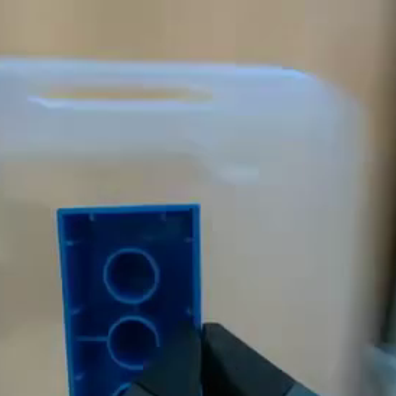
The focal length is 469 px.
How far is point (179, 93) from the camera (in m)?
0.22
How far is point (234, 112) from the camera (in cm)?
22.6
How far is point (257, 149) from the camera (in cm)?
23.2
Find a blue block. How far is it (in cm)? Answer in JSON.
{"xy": [130, 312], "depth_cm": 11.8}
